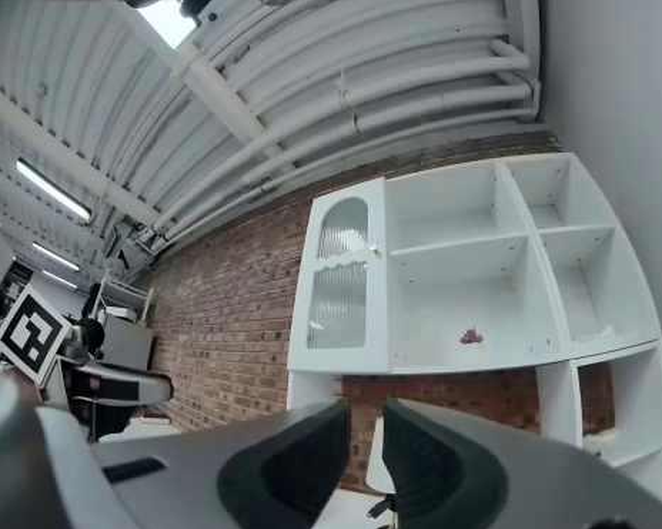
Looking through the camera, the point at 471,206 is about 0.758 metres away.
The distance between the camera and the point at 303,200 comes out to 1.597 metres.
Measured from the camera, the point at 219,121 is 1.630 metres away.
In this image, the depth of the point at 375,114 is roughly 1.120 metres.
